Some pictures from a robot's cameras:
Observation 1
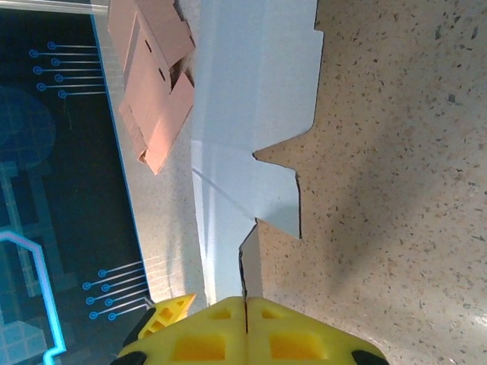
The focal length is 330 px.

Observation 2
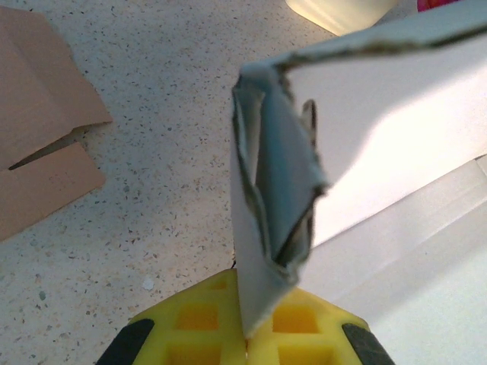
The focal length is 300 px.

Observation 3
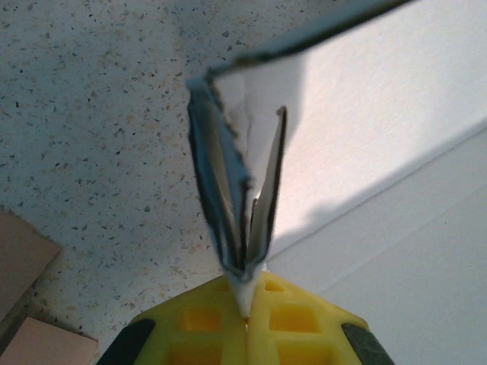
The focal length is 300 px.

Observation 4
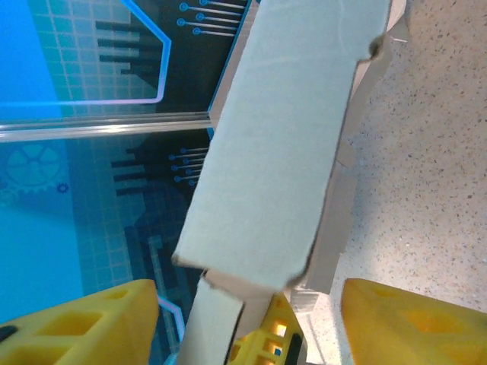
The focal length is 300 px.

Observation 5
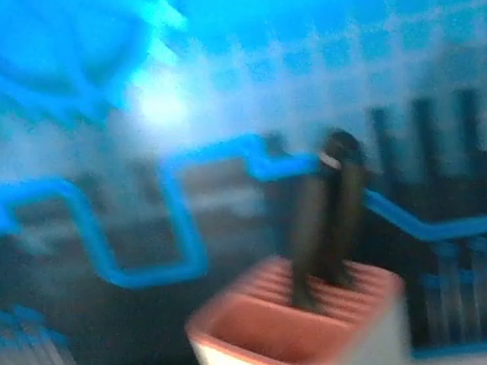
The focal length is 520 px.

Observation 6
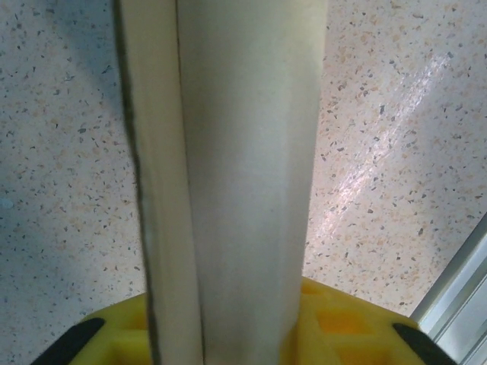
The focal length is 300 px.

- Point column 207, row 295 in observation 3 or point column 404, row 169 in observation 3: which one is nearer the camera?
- Pretty sure it's point column 207, row 295 in observation 3.
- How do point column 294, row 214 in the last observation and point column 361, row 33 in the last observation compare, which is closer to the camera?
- Should be point column 294, row 214 in the last observation.
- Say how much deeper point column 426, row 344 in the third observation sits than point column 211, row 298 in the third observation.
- Point column 426, row 344 in the third observation is farther by 0.083 m.
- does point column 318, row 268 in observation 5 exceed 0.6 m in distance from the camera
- No.
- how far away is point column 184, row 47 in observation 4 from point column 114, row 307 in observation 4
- Looks like 0.740 m.
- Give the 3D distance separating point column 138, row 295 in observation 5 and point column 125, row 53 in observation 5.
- I get 0.288 m.
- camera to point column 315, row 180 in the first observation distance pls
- Its depth is about 0.246 m.
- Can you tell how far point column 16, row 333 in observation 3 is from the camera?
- It's roughly 0.130 m from the lens.
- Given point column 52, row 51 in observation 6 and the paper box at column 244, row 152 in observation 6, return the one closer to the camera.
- The paper box at column 244, row 152 in observation 6 is closer to the camera.
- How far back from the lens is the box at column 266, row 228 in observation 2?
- 0.054 m or so.
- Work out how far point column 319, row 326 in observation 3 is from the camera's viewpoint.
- I'd estimate 0.062 m.
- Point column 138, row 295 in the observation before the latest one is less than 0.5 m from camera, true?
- No.
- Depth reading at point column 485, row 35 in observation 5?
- 0.466 m.
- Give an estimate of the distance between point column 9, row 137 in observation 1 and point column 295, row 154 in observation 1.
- Approximately 0.707 m.
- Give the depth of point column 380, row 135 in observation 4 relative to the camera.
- I'd estimate 0.373 m.
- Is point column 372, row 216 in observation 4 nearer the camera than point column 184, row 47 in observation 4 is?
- Yes.
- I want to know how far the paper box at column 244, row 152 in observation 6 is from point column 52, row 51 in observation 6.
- About 0.176 m.
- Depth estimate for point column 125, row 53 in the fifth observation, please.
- Point column 125, row 53 in the fifth observation sits about 0.535 m away.
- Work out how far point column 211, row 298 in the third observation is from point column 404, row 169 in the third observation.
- Roughly 0.142 m in a straight line.
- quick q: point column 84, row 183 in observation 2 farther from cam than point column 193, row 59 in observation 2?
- No.
